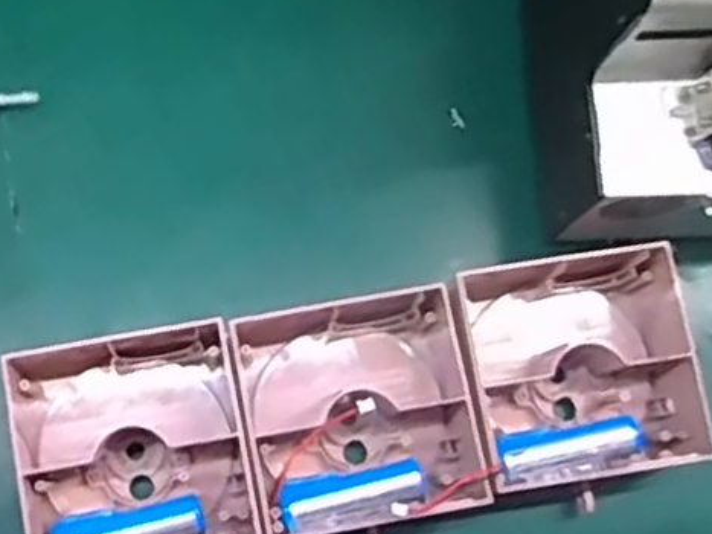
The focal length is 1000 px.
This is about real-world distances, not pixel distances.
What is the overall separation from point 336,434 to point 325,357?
0.037m

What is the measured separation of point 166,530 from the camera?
1.439 ft

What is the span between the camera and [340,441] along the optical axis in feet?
1.558

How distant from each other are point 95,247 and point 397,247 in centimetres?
15.3

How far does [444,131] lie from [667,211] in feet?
0.381

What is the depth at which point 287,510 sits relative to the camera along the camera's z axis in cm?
44.7

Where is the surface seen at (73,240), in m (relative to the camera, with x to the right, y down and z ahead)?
(-0.142, -0.014, 0.494)

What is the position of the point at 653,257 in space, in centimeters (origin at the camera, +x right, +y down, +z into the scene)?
(13.5, -0.4, 48.0)

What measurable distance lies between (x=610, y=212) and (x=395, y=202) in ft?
0.343

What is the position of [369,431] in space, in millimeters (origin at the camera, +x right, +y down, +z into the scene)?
(6, 78, 476)

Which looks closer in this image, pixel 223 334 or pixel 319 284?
pixel 223 334

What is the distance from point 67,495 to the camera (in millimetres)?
454

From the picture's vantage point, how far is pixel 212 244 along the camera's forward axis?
50.8 cm

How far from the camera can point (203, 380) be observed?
47.8 cm

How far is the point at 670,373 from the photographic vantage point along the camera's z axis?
19.65 inches

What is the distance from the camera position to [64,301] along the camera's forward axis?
0.491 m

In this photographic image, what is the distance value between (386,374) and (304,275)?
0.227ft

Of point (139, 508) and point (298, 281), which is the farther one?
point (298, 281)

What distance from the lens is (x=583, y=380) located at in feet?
1.627

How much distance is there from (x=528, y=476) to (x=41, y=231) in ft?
0.862
